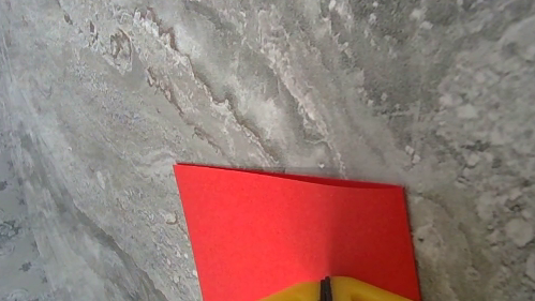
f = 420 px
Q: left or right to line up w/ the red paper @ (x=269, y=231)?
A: That's left.
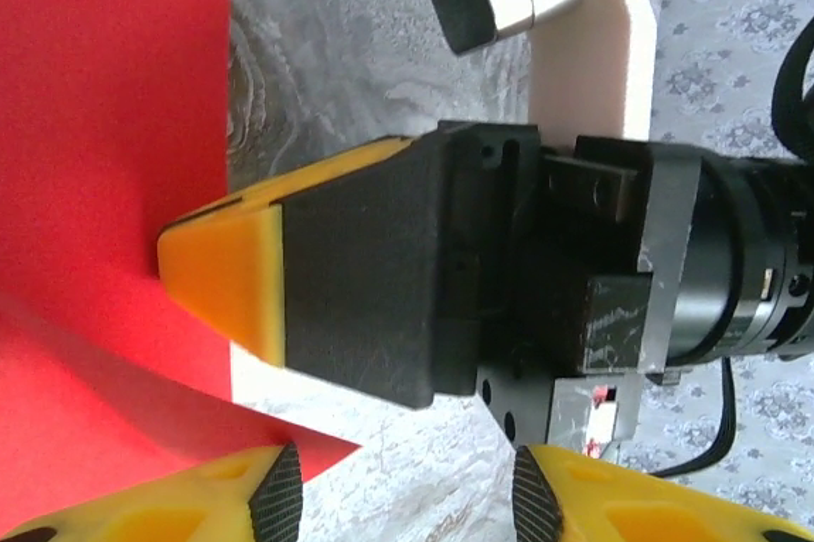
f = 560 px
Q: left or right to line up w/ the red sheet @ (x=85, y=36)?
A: That's left.
